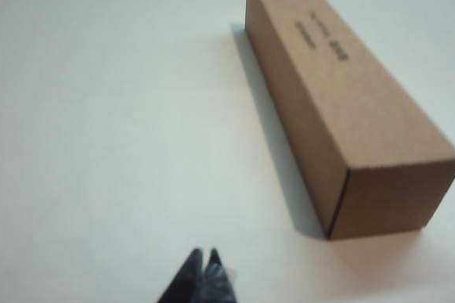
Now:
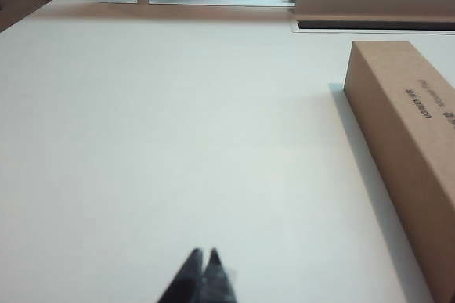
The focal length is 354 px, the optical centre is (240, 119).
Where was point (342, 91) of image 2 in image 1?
[244, 30]
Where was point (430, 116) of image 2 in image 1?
[315, 46]
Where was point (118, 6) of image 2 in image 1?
out of view
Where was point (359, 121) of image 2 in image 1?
[258, 60]
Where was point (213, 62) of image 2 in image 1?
[104, 7]
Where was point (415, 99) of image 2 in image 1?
[303, 31]
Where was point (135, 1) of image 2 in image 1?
out of view
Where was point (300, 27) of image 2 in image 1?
out of view
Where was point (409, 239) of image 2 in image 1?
[300, 169]
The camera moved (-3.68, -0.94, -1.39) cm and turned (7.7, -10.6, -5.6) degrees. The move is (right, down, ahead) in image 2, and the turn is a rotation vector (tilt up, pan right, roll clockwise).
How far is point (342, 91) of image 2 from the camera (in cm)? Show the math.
Match in image 1: (244, 30)
Lens distortion: small
Without the rotation = (244, 30) rotated by (-7.7, 10.6, 5.6) degrees = (316, 82)
Parallax in x = 316 - 342 = -26 px
Pixels from centre = 316 - 240 = 76 px
Depth = (focal length * move right - pixels from centre * move ahead) / parallax = (354 * (-3.68) - 76 * (-1.39)) / (-26) = (-1302.72 - (-105.64)) / (-26) = -1197.08 / (-26) = 46.0 cm
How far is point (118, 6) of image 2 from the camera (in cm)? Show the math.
Match in image 1: out of view, so can't triangulate
Estimated depth ~ 75.6 cm
